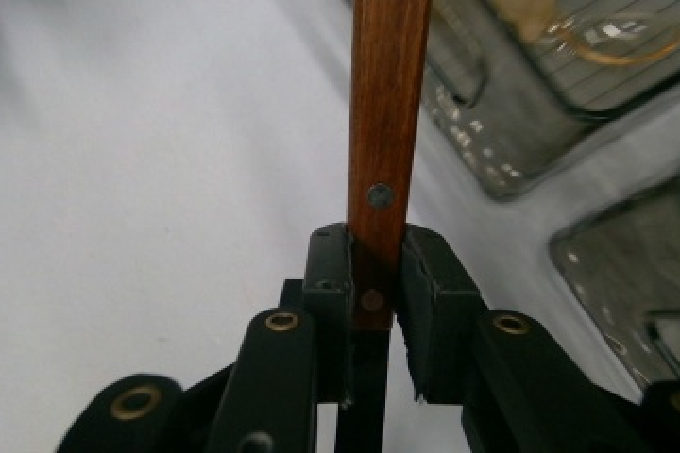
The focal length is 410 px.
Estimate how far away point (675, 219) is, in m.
0.10
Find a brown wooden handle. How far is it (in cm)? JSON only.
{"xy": [390, 40], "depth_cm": 7.1}
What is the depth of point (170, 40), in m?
0.21
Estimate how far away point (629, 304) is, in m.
0.13
